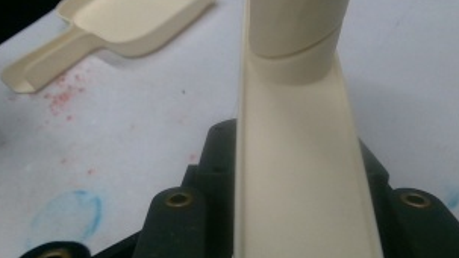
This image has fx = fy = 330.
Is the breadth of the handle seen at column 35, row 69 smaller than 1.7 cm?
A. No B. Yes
A. No
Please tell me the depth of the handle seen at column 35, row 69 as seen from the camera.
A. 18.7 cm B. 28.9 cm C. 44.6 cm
B. 28.9 cm
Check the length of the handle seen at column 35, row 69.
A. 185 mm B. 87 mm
B. 87 mm
